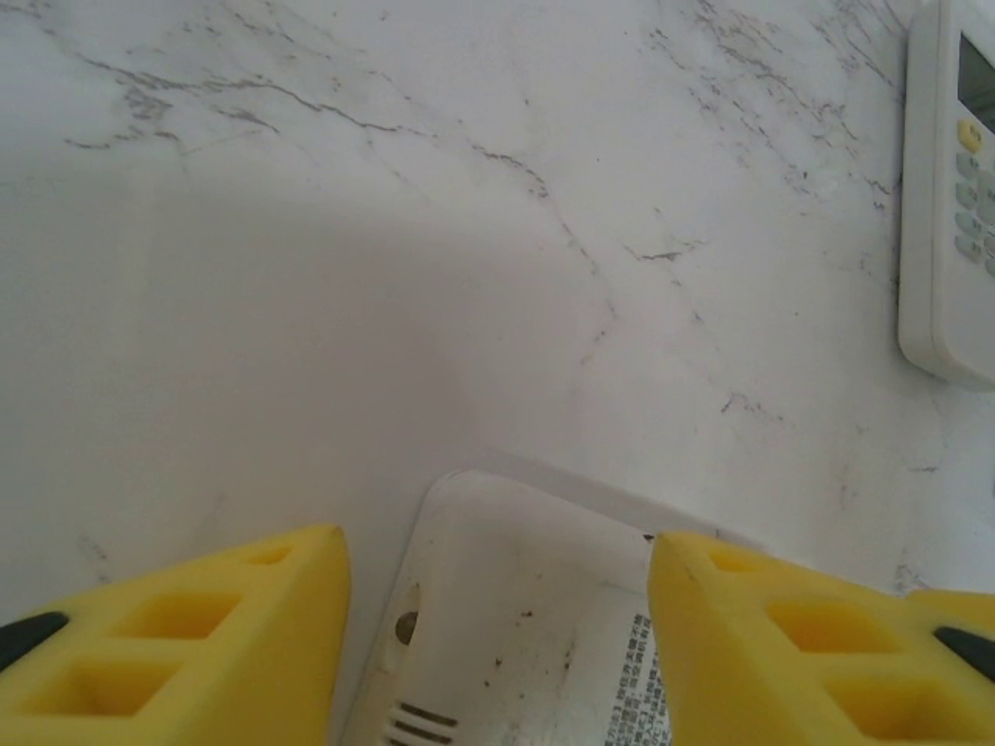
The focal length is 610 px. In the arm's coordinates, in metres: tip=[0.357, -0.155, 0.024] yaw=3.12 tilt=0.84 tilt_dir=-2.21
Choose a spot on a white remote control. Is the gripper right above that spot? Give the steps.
White remote control: at (949, 182)
Going straight down, the gripper lands at: (501, 559)
Error right in the image ≈ 0.161 m
Error up in the image ≈ 0.101 m
Image right, in the arm's axes = (cos(yaw), sin(yaw)) = (cos(3.12), sin(3.12)) = (-1.000, 0.022)
Image up, in the arm's axes = (-sin(yaw), cos(yaw)) = (-0.022, -1.000)
Move = error right · image right + error up · image up = 0.161 · (-1.000, 0.022) + 0.101 · (-0.022, -1.000) = (-0.163, -0.097) m
Target = tip + move = (0.357, -0.155) + (-0.163, -0.097) = (0.194, -0.252) m
Length of the move = √((-0.163)² + (-0.097)²) = 0.190 m
Lined up (within 0.02 m)? 0.190 ≥ 0.02, so no
